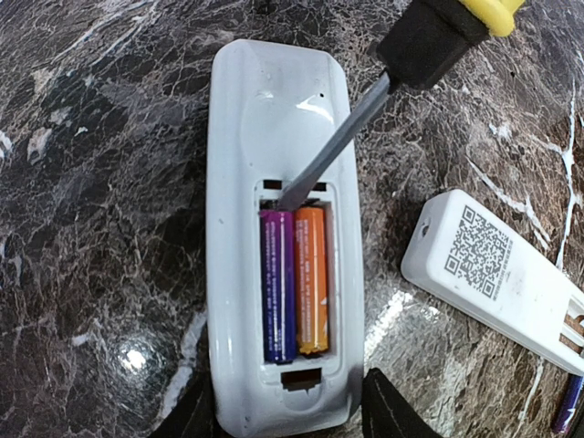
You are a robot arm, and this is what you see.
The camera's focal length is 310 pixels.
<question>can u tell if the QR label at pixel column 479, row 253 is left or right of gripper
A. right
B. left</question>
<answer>A</answer>
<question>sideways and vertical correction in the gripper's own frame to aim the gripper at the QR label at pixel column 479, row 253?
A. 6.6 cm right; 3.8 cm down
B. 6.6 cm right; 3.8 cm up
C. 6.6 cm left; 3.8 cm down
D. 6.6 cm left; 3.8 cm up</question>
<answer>B</answer>
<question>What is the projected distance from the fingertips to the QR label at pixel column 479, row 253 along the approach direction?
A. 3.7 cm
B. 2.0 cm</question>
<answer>B</answer>
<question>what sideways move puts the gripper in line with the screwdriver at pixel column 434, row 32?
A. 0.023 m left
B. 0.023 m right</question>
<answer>B</answer>
